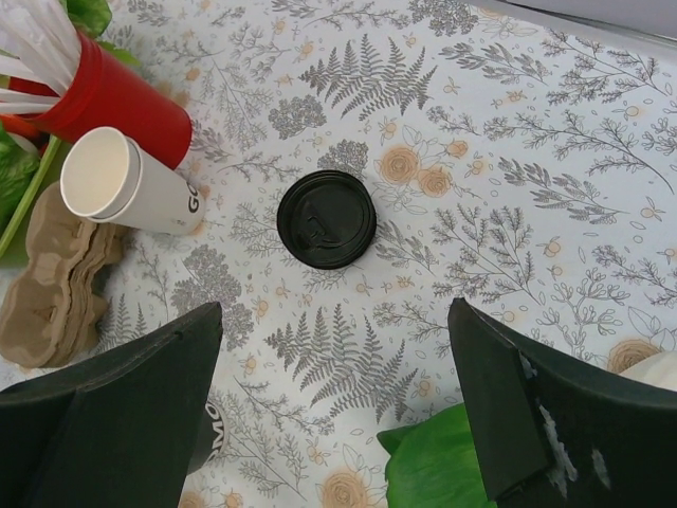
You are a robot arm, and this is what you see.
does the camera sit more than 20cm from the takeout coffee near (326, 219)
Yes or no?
yes
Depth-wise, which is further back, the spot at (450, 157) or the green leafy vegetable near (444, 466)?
the spot at (450, 157)
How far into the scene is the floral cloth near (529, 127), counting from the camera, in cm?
37.6cm
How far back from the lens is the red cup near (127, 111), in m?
0.437m
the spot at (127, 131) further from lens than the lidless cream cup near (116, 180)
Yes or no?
yes
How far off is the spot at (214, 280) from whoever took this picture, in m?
0.467m
